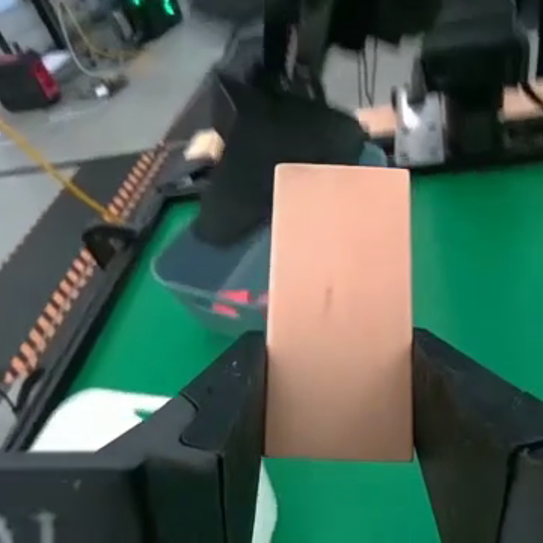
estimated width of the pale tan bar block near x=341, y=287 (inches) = 1.1
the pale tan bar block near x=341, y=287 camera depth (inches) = 3.9
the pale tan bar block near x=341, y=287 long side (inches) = 2.3
